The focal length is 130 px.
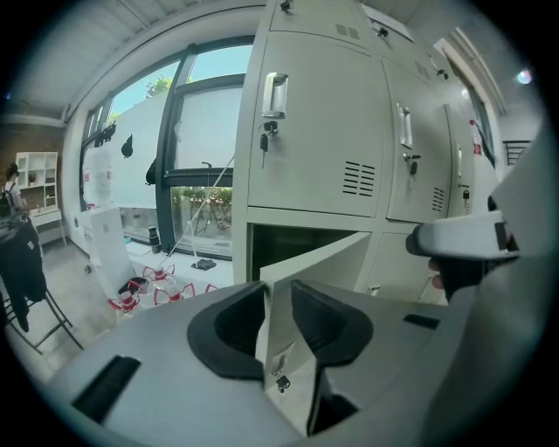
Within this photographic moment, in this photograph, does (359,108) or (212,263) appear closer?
(359,108)

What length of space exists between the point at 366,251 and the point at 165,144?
1431 mm

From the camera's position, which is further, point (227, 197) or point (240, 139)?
point (227, 197)

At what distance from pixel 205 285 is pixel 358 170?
0.936m

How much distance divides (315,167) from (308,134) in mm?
62

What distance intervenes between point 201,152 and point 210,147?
90 millimetres

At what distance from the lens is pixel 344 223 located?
0.242 metres

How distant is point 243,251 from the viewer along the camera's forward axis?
257mm

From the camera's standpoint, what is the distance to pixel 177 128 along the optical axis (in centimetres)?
83.8

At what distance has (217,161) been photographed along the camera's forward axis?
2.985 feet

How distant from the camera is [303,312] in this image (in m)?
0.085

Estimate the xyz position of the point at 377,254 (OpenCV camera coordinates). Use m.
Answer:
(0.229, 0.081, 0.257)

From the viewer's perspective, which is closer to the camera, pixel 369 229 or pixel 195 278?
pixel 369 229

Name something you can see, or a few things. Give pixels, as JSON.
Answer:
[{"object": "door", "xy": [327, 258]}]

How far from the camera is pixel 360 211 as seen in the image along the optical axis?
0.237 metres

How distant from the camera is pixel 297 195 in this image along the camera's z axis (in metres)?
0.233

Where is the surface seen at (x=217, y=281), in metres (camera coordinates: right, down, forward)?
(-0.406, 0.415, 0.787)

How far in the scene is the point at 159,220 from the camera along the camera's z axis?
0.938 meters
